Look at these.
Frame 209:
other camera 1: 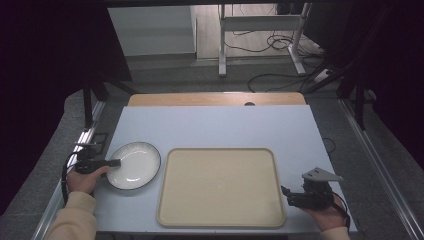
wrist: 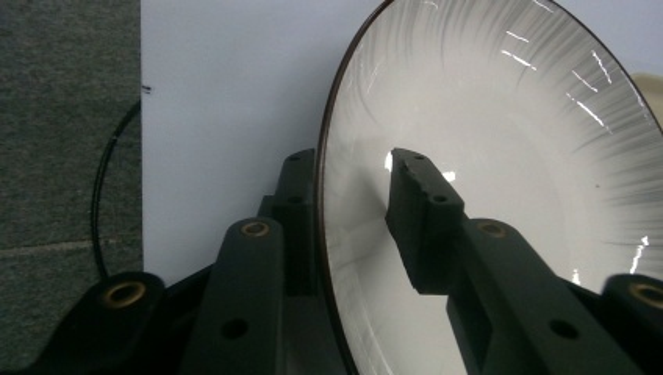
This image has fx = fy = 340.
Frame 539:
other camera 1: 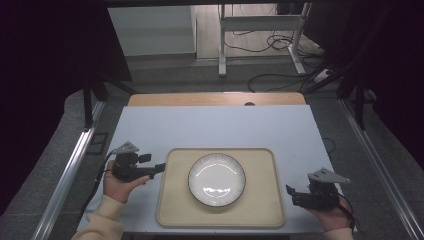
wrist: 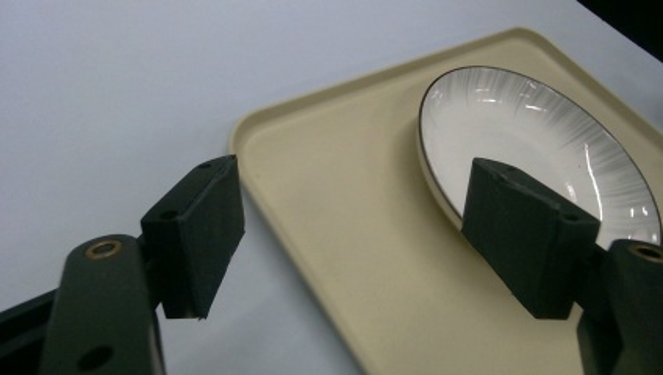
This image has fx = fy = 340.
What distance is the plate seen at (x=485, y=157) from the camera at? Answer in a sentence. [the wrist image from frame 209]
The distance from the camera to the plate seen at (x=485, y=157) is 14.1 centimeters.
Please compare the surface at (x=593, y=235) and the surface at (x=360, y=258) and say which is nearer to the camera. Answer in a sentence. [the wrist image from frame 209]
In the depth comparison of the surface at (x=593, y=235) and the surface at (x=360, y=258), the closer one is the surface at (x=360, y=258).
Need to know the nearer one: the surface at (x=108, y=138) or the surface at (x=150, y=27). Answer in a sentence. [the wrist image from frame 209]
From the camera's viewpoint, the closer of the surface at (x=108, y=138) and the surface at (x=150, y=27) is the surface at (x=150, y=27).
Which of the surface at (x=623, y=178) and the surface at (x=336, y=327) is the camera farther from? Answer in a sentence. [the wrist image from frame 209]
For the surface at (x=623, y=178) versus the surface at (x=336, y=327), the deeper object is the surface at (x=623, y=178).
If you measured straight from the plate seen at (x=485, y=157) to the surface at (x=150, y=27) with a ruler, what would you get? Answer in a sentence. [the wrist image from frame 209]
The segment joining the plate seen at (x=485, y=157) and the surface at (x=150, y=27) has a length of 13.1 centimeters.
